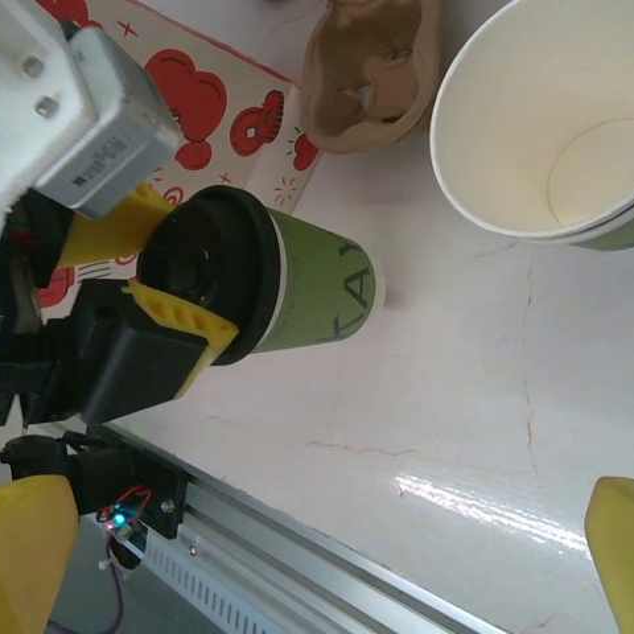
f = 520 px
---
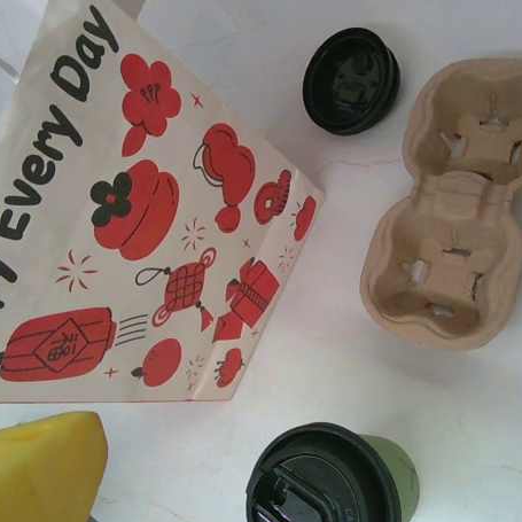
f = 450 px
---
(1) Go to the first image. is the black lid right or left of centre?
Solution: Left.
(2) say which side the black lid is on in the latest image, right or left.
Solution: Right.
